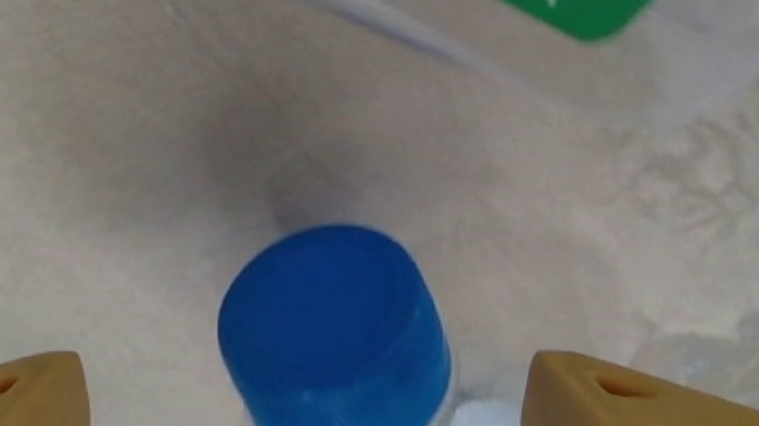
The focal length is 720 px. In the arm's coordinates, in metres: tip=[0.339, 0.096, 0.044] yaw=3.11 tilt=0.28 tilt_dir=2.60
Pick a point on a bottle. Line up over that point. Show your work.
Bottle: pixel (339, 308)
Spot straight below the gripper: (306, 384)
Gap right in the image ≈ 0.006 m
Gap up in the image ≈ 0.007 m
Image right, in the arm's axes = (cos(yaw), sin(yaw)) = (cos(3.11), sin(3.11)) = (-1.000, 0.032)
Image up, in the arm's axes = (-sin(yaw), cos(yaw)) = (-0.032, -1.000)
Move = gap right · image right + gap up · image up = 0.006 · (-1.000, 0.032) + 0.007 · (-0.032, -1.000) = (-0.006, -0.007) m
Goal = tip + move = (0.339, 0.096) + (-0.006, -0.007) = (0.333, 0.089) m
Length of the move = √((-0.006)² + (-0.007)²) = 0.009 m
Lined up already (within 0.02 m)? 0.009 < 0.02, so yes
